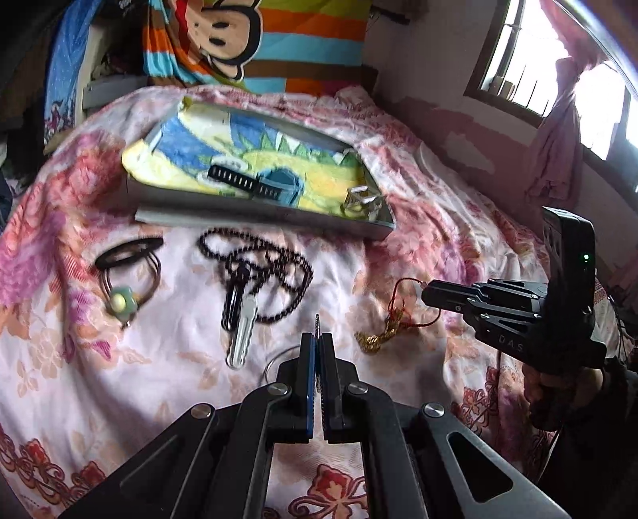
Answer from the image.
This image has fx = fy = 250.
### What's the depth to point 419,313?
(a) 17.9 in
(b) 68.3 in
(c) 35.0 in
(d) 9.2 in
d

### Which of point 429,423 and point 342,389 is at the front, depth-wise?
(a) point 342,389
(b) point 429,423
b

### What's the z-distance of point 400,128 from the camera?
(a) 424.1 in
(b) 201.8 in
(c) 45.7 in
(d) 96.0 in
c

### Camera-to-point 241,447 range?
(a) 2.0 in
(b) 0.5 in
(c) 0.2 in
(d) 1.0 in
a

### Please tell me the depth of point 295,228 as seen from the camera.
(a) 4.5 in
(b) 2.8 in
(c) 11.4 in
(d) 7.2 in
c

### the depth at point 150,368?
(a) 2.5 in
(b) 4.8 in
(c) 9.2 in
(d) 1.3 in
b

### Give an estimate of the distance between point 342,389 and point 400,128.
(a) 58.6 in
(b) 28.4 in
a

